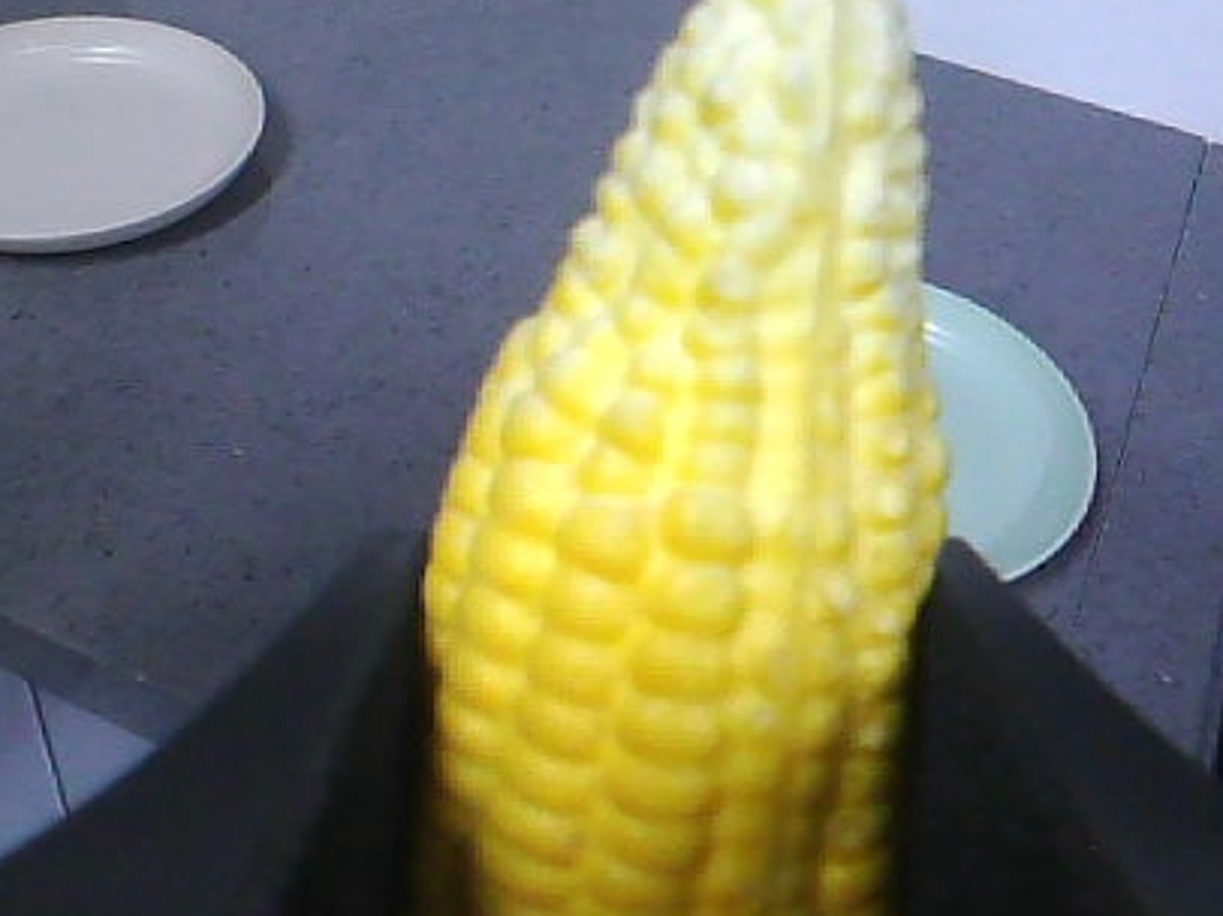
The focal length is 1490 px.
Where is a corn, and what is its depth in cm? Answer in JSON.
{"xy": [688, 531], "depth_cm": 9.1}
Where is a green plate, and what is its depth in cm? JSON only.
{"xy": [1016, 423], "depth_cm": 70.0}
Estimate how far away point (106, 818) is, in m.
0.077
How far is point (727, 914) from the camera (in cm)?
8.3
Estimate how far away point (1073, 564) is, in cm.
65.0
